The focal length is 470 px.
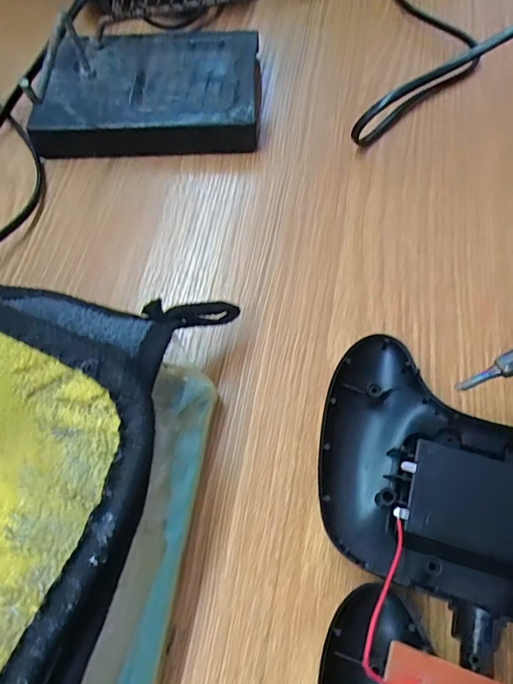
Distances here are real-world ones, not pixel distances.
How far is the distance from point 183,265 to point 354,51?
199mm

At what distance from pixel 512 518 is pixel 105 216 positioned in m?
0.235

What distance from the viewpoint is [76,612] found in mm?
124

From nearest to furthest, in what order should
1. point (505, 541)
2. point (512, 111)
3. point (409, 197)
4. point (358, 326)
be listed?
point (505, 541) < point (358, 326) < point (409, 197) < point (512, 111)

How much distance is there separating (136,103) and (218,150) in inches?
2.11

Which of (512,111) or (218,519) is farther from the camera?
(512,111)

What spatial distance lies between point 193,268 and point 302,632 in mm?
165

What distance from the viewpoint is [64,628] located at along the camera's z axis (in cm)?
12.2

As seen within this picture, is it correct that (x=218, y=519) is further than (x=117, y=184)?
No

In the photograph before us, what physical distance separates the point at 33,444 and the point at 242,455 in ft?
0.267

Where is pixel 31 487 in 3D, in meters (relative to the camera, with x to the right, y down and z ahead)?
(-0.066, 0.043, 0.140)

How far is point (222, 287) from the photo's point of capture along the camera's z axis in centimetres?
23.4

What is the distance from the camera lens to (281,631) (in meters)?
0.170

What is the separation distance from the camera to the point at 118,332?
6.94 inches

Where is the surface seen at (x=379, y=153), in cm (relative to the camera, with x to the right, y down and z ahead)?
(6.9, -10.6, 26.7)

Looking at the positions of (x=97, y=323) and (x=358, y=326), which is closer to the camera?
(x=97, y=323)

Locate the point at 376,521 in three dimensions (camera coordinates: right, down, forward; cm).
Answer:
(4.5, 6.7, 17.6)

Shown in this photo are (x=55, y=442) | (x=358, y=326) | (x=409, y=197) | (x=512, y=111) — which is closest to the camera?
(x=55, y=442)

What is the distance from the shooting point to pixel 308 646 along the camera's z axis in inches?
6.55

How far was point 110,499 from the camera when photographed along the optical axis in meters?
0.136

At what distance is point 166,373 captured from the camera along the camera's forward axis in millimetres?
189

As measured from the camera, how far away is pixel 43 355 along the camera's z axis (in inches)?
6.17

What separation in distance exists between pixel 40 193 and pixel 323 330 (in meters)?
0.179
